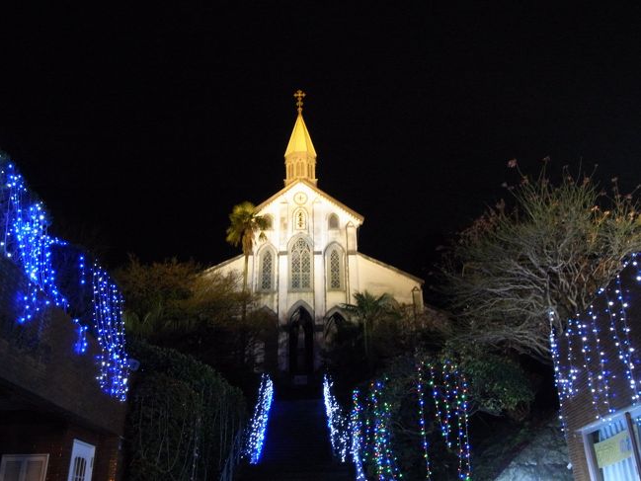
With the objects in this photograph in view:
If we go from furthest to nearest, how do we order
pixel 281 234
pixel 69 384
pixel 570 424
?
pixel 281 234, pixel 570 424, pixel 69 384

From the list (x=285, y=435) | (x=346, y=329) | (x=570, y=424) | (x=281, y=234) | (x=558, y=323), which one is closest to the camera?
(x=570, y=424)

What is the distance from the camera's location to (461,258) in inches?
716

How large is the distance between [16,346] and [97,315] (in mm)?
3697

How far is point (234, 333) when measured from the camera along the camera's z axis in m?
26.5

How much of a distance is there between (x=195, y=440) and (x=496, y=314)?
26.5ft

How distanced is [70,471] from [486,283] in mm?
9888

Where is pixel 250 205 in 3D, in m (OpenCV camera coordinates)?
(-3.95, -1.95, 34.31)

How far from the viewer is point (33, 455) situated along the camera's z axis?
9559 mm

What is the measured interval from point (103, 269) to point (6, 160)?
3.83 meters

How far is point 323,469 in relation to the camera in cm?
1524

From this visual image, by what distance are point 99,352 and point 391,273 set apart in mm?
25437

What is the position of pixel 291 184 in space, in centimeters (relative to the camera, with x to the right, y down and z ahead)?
(-172, -339, 3665)

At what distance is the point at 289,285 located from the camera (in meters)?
34.7

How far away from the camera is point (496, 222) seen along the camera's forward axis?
1583 centimetres

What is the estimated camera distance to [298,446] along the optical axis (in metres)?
18.0

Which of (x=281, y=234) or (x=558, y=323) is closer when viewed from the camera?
(x=558, y=323)

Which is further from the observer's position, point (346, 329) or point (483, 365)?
point (346, 329)

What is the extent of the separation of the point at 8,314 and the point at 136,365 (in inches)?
202

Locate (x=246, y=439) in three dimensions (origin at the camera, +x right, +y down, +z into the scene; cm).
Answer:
(-210, 564, 1730)

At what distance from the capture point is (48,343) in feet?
27.2

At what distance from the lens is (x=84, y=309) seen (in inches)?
414
